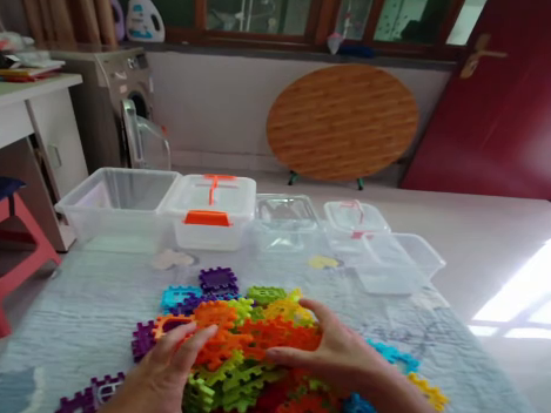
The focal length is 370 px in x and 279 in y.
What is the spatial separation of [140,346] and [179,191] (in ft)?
1.12

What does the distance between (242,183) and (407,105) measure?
1677mm

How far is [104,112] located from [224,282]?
1210 mm

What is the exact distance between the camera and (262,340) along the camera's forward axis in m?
0.39

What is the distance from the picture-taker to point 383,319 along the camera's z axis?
1.728 ft

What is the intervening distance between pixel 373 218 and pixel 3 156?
99.8 cm

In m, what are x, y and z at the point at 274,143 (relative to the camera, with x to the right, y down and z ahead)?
(-0.015, -0.483, 2.173)

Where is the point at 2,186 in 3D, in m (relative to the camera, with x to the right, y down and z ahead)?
(-0.723, -0.070, 0.905)

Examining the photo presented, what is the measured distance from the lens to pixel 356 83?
1.98 meters

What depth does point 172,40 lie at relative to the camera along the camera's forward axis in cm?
192.0

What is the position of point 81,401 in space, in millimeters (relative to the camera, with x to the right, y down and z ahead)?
(-198, 266, 343)

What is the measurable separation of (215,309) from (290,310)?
0.301 feet

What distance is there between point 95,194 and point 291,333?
1.605ft

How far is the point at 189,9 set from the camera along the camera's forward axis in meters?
1.85

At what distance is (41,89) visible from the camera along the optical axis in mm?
1027

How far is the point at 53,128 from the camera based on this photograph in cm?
111.3

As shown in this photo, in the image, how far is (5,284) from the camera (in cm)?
91.5

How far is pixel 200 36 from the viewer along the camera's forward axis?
1987 millimetres
